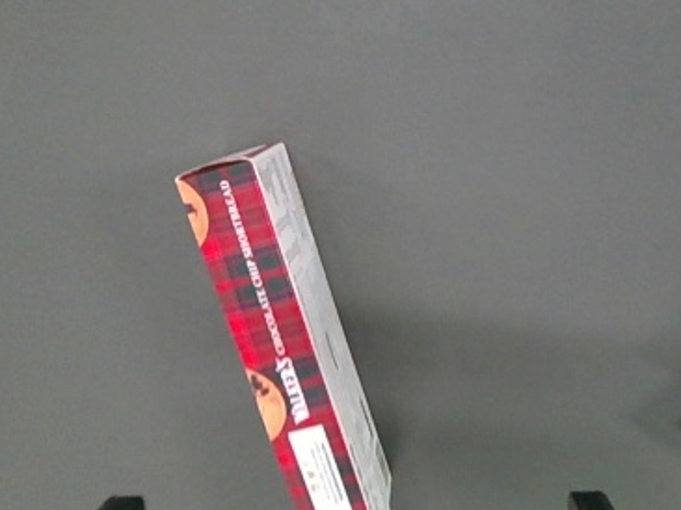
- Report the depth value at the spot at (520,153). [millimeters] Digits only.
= 429
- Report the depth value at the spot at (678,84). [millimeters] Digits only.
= 404
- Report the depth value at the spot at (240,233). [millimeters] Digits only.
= 369
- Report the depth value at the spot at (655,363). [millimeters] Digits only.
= 451
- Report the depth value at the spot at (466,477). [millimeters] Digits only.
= 488
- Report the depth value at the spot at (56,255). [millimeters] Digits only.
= 484
